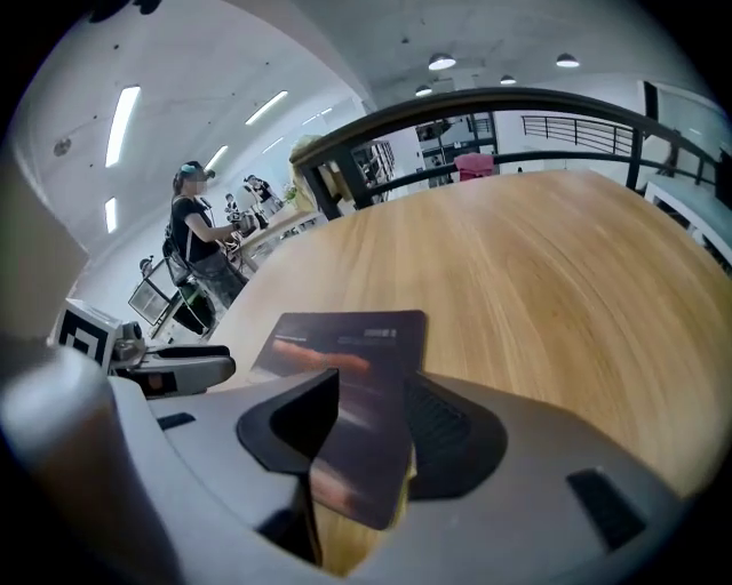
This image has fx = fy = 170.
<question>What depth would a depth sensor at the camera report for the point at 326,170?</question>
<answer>Maybe 59.1 cm.</answer>
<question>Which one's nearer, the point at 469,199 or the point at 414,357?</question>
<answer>Looks like the point at 414,357.</answer>
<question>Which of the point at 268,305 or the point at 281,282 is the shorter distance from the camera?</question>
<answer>The point at 268,305 is closer.</answer>
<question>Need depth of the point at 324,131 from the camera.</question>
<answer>Around 351.6 cm.</answer>
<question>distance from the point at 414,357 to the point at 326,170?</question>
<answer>Estimated: 71.7 cm.</answer>
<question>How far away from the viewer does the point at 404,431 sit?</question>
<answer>Maybe 11.0 cm.</answer>
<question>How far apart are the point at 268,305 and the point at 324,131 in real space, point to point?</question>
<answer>Just about 529.2 cm.</answer>
